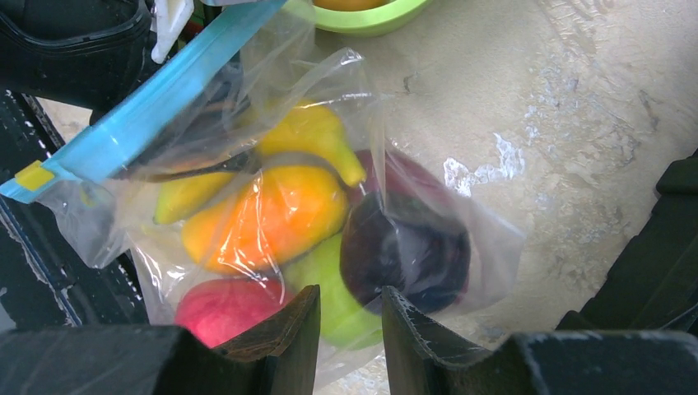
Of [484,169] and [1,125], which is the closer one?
[484,169]

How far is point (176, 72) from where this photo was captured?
13.3cm

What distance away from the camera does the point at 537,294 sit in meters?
0.252

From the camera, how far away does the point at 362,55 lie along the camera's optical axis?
25.9 centimetres

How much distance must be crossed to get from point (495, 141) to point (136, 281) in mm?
302

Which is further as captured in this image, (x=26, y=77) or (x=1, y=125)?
(x=1, y=125)

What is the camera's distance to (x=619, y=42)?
0.775ft

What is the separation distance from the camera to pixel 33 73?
13.1 centimetres

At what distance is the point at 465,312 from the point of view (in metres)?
0.260

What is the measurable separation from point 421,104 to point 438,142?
3.0cm

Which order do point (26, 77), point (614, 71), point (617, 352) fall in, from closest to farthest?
1. point (617, 352)
2. point (26, 77)
3. point (614, 71)

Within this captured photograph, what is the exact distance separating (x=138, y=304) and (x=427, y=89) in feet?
0.936

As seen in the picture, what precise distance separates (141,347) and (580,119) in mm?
281

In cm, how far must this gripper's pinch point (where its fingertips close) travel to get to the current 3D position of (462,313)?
14.6

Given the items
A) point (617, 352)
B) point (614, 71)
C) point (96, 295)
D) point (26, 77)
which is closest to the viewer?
point (617, 352)

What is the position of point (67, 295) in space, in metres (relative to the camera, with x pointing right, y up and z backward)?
(-0.243, -0.079, -0.297)

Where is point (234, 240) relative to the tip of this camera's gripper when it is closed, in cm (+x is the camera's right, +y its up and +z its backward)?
(-7.0, 1.3, -6.9)

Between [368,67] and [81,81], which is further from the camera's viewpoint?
[368,67]

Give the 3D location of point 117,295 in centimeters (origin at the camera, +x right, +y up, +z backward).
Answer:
(-19.7, -7.7, -29.3)

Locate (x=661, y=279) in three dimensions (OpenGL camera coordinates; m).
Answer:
(0.154, -0.039, -0.178)

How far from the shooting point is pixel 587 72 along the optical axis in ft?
0.787

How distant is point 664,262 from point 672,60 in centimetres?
14.1

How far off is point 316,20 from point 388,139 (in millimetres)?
99

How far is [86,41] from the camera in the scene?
0.432ft

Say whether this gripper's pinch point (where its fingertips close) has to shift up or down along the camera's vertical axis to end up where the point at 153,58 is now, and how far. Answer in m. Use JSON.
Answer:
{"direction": "up", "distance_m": 0.089}

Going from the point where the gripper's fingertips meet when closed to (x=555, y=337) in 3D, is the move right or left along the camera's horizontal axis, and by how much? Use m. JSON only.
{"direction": "right", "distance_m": 0.021}

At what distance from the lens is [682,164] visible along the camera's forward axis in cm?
22.2
